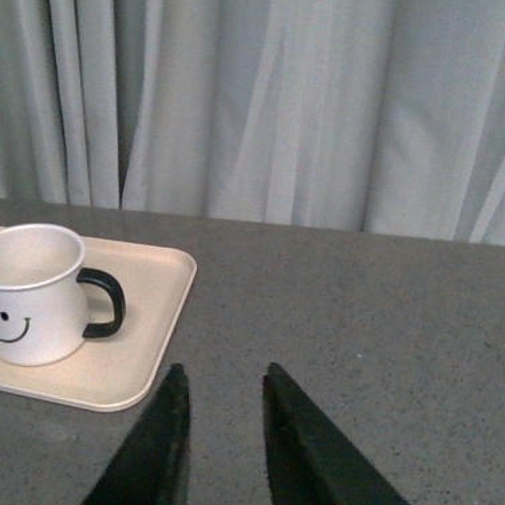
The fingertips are 24.0 cm off the table.
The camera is 31.3 cm above the table.
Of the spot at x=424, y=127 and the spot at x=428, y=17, the spot at x=428, y=17 is higher.
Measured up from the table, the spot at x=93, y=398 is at 0.0 cm.
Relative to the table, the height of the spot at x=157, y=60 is 19.2 cm.
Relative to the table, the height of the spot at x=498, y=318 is 0.0 cm.
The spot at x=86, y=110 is 13.0 cm above the table.
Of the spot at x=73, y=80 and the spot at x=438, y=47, the spot at x=438, y=47 is higher.
